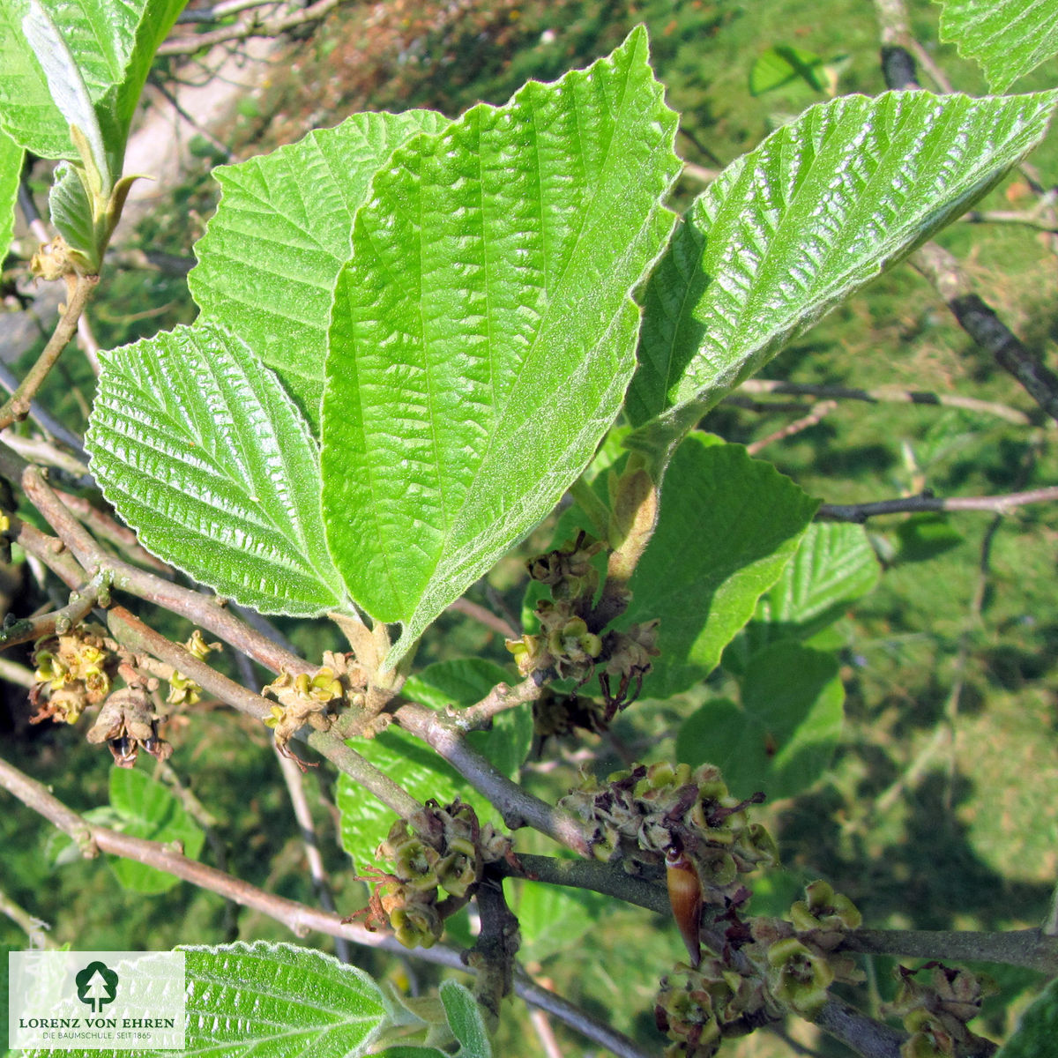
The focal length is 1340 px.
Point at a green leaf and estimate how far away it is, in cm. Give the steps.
Location: (487, 330)
Edges: (391, 663), (640, 28)
Span in pixels = √((640 - 391)² + (663 - 28)²) = 682 px
True span ≈ 8.5 cm
Depth = focal length × true span / span in pixels = 1340 × 8.5 / 682 = 16.7 cm
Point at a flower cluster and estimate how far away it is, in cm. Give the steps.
Location: (675, 822)
Edges: (573, 790), (777, 856)
Span in pixels = √((777 - 573)² + (856 - 790)²) = 214 px
True span ≈ 2.7 cm
Depth = focal length × true span / span in pixels = 1340 × 2.7 / 214 = 16.9 cm
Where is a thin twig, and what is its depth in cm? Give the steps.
Location: (255, 705)
Edges: (107, 614), (420, 808)
Span in pixels = √((420 - 107)² + (808 - 614)²) = 368 px
True span ≈ 5.3 cm
Depth = focal length × true span / span in pixels = 1340 × 5.3 / 368 = 19.3 cm
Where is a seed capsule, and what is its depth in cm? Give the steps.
Location: (684, 900)
Edges: (674, 848), (696, 967)
Span in pixels = √((696 - 674)² + (967 - 848)²) = 121 px
True span ≈ 1.4 cm
Depth = focal length × true span / span in pixels = 1340 × 1.4 / 121 = 15.5 cm
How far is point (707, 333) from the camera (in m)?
0.178
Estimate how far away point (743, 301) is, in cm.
17.6
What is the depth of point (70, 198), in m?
0.210
